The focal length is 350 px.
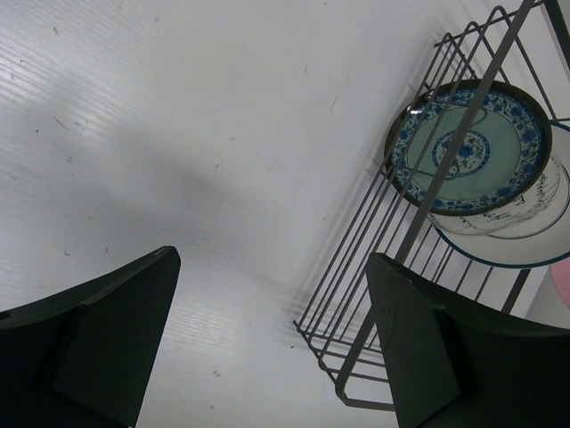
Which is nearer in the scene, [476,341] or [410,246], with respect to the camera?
[476,341]

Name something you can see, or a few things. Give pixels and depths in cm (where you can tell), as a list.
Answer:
- white plate (534,214): 34.8 cm
- teal-green patterned plate (468,147)

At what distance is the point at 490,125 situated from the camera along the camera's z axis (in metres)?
0.352

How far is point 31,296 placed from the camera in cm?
24.9

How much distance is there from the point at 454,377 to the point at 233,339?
31.1 cm

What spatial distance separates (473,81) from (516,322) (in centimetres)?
36.6

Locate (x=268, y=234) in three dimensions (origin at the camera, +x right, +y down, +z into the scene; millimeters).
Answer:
(-16, 17, 346)

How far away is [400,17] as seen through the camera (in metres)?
0.364

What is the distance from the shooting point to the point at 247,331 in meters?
0.363

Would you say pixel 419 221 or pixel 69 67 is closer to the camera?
pixel 69 67

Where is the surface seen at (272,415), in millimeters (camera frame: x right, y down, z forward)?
(-14, 239, 418)

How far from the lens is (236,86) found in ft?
0.953

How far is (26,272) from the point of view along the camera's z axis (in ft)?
0.801

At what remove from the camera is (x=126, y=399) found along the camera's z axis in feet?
0.342

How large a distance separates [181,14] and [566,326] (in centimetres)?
96.8

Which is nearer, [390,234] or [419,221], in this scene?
[419,221]

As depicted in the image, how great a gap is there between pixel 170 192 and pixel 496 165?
1.002 feet

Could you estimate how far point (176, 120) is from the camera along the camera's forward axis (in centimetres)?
27.3
